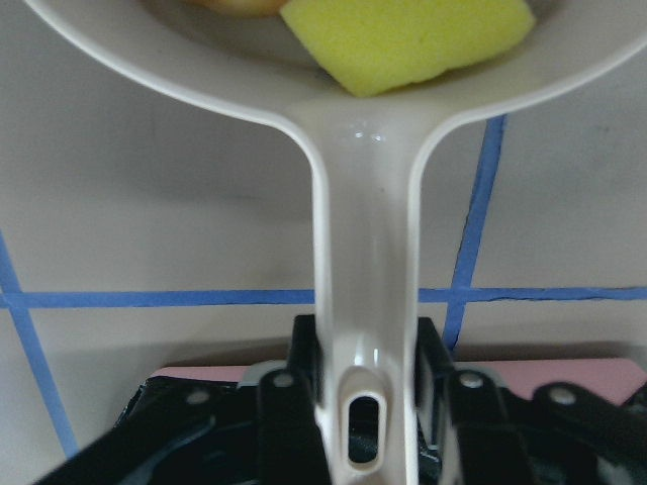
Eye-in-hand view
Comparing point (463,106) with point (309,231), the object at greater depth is point (309,231).
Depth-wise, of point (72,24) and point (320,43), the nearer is point (72,24).
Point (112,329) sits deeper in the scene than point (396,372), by 10 cm.
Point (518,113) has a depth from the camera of 21 cm.
